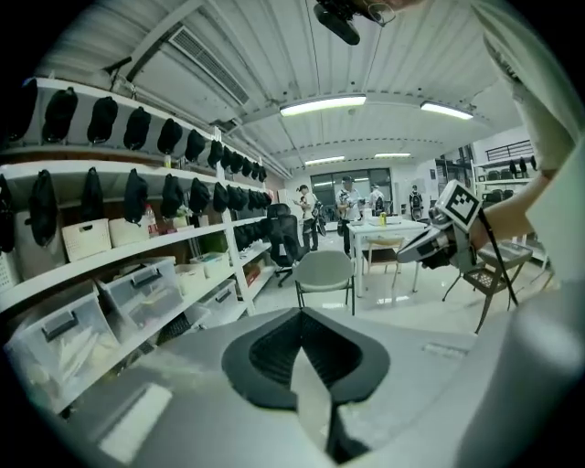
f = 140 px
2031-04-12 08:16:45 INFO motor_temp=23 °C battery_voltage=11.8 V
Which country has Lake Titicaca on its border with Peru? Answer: Bolivia
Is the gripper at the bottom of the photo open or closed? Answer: The gripper is open.
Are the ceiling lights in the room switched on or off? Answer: The ceiling lights are switched on.
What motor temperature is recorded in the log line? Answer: The recorded motor temperature is 23 °C.
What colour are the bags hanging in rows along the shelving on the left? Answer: Black
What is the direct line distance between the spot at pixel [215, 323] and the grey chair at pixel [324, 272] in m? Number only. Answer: 1.01
